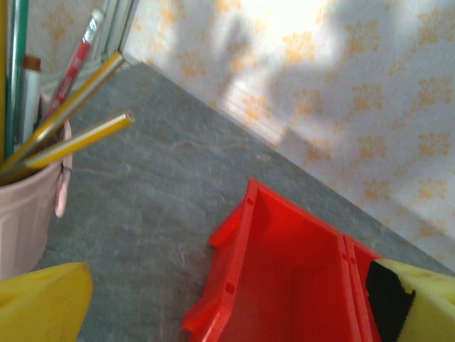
> Trimming the image upward from its lower edge, which of the pencil cup located at (x=29, y=199) or the red pencil located at (x=76, y=62) is the first to be trimmed off?
The pencil cup
> Suppose the wrist-camera picture is spun 180 degrees. Of the red pencil located at (x=76, y=62) or the pencil cup located at (x=29, y=199), which ends up closer to the image's bottom?
The red pencil
